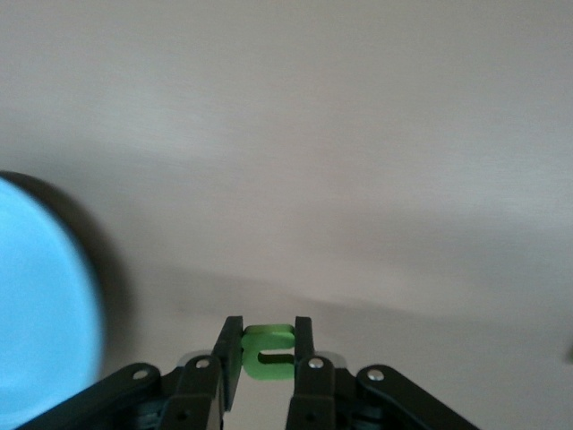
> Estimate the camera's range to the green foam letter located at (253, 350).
about 14.4 cm
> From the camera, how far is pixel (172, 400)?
about 9.1 cm
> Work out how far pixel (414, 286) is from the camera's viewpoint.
about 21.2 cm
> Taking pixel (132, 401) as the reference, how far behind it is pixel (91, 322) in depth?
about 10.0 cm
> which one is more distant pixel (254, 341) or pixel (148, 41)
pixel (148, 41)
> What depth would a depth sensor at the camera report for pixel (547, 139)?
about 19.7 cm
